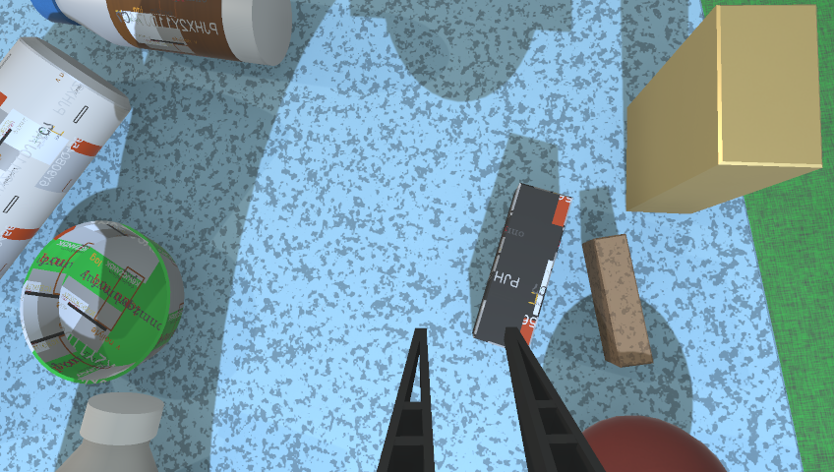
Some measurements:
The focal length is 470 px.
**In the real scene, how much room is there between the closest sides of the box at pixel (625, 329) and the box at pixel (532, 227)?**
1.4 centimeters

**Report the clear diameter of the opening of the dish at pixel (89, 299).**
7.7 centimeters

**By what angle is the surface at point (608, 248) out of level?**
0 degrees

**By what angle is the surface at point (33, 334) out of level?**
76 degrees

